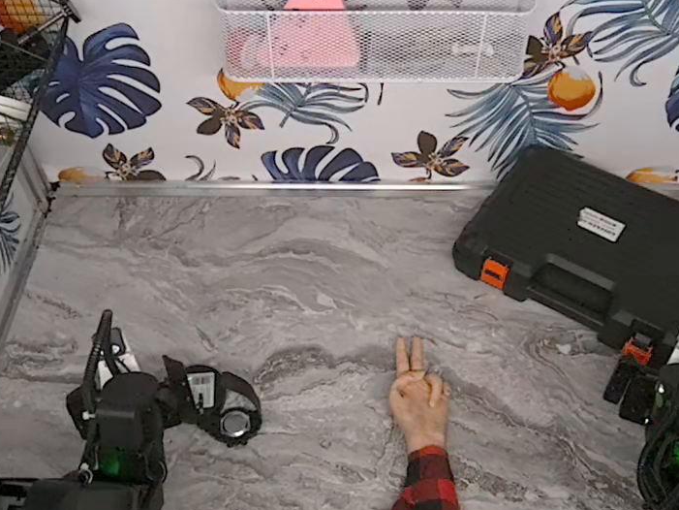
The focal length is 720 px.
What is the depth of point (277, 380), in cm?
101.0
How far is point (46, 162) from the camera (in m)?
1.248
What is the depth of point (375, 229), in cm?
119.1
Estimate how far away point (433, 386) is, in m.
0.959
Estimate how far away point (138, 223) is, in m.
1.196
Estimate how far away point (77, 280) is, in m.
1.134
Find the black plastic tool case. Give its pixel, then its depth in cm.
(639, 264), 105.9 cm
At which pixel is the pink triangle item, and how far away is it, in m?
(316, 20), 0.938 m
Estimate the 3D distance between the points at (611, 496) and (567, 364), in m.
0.196
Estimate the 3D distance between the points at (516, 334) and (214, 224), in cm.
51.7
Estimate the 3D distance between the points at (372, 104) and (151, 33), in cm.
34.9
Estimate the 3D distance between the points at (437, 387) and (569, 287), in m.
0.259
